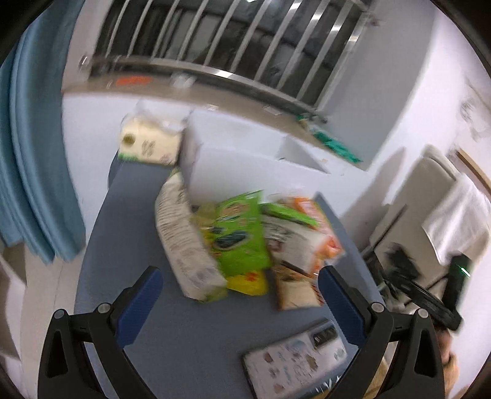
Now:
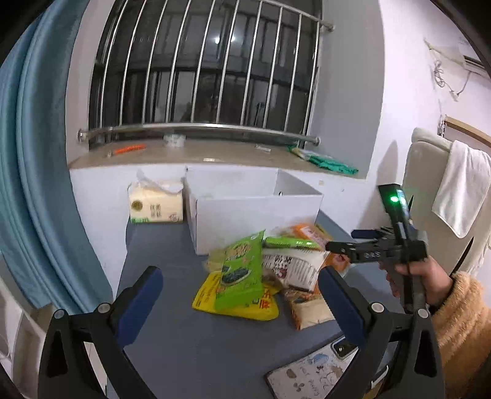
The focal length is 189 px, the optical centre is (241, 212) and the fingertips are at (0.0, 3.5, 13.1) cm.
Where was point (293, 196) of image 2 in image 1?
[296, 165]
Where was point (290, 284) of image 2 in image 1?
[283, 259]
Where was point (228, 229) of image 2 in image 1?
[225, 183]
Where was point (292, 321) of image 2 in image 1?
[275, 299]
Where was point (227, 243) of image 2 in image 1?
[221, 198]
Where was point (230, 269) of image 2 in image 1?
[223, 231]
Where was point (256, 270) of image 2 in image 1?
[254, 240]
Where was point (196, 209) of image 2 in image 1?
[195, 154]
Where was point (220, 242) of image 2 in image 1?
[213, 195]
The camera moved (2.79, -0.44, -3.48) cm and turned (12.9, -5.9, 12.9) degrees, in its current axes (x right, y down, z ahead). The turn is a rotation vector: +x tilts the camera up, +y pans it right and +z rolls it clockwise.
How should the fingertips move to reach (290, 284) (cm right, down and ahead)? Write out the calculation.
Match in image 1: (283, 259)
Lens distortion: small
Without the rotation = (283, 259) rotated by (-12.9, 5.9, -12.9) degrees = (324, 295)
Disparity in x = 324 - 290 = 34 px
Pixels from centre = 324 - 241 = 83 px
Depth = (focal length * move right - pixels from centre * move ahead) / disparity = (189 * 2.79 - 83 * (-3.48)) / 34 = (527.31 - (-288.84)) / 34 = 816.15 / 34 = 24.0 cm
Right of the camera ≈ 6.7 cm
Down from the camera ≈ 9.8 cm
From the fingertips = (right, down, depth) - fingertips = (6.7, 9.8, 24.0) - (0.0, 3.5, 13.1) = (6.7, 6.3, 10.9) cm
Between the fingers? no
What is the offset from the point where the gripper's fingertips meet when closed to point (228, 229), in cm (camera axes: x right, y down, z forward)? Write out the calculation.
Match in image 1: (225, 183)
Lens distortion: small
Without the rotation = (225, 183) rotated by (-12.9, 5.9, -12.9) degrees = (243, 228)
Disparity in x = 243 - 228 = 15 px
Pixels from centre = 243 - 241 = 2 px
Depth = (focal length * move right - pixels from centre * move ahead) / disparity = (189 * 2.79 - 2 * (-3.48)) / 15 = (527.31 - (-6.96)) / 15 = 534.27 / 15 = 35.6 cm
Right of the camera = (x - centre x) * depth / focal length = (228 - 241) * 35.6 / 189 = -2.4 cm
Down from the camera = (y - centre y) * depth / focal length = (229 - 212) * 35.6 / 189 = 3.2 cm
From the fingertips = (right, down, depth) - fingertips = (-2.4, 3.2, 35.6) - (0.0, 3.5, 13.1) = (-2.4, -0.3, 22.5) cm
Between the fingers? no
